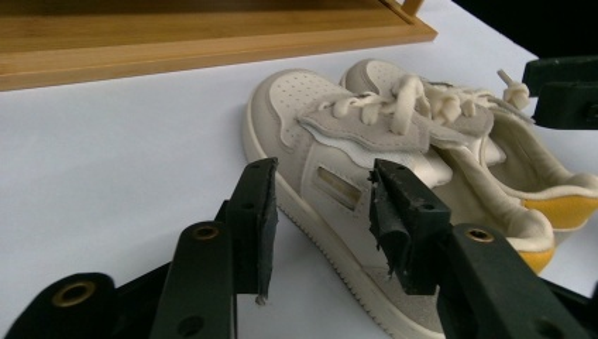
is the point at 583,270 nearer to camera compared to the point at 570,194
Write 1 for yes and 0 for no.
0
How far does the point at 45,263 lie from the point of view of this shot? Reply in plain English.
Close to 4.7 inches.
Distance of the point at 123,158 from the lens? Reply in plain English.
Approximately 6.2 inches.
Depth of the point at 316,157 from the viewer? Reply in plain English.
The point at 316,157 sits about 5.4 inches away.
